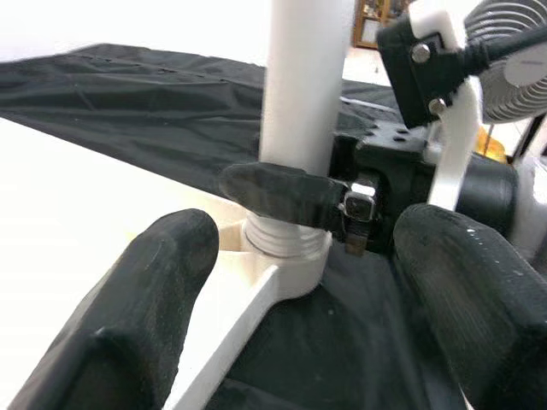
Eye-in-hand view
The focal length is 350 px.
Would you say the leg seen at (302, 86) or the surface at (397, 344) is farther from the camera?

the surface at (397, 344)

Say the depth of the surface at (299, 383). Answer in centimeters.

16.2 centimeters

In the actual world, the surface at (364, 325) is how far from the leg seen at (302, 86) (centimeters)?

13.0 centimeters

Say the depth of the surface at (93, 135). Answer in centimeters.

37.2 centimeters

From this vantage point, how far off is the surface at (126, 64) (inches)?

23.7 inches

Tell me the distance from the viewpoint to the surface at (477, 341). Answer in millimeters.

63 millimeters

